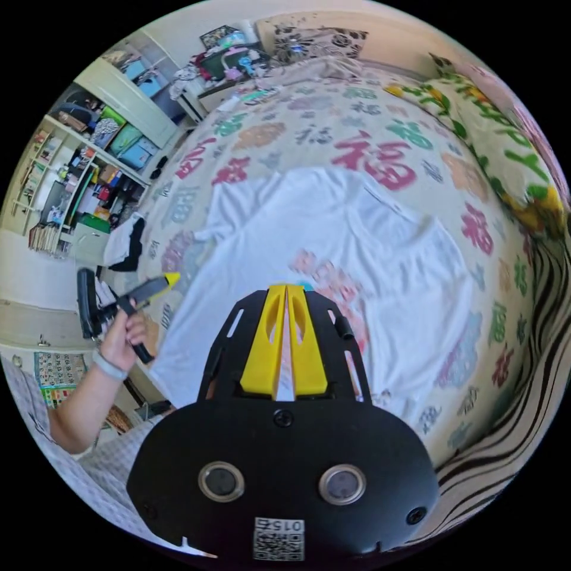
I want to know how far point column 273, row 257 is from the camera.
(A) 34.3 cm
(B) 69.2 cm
A
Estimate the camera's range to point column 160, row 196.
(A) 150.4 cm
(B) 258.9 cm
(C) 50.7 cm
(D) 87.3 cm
C
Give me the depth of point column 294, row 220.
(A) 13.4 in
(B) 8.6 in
A
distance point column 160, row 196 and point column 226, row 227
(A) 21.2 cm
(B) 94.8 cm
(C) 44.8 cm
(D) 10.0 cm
C
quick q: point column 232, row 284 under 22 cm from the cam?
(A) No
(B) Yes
A
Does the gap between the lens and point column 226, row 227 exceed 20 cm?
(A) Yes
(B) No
A
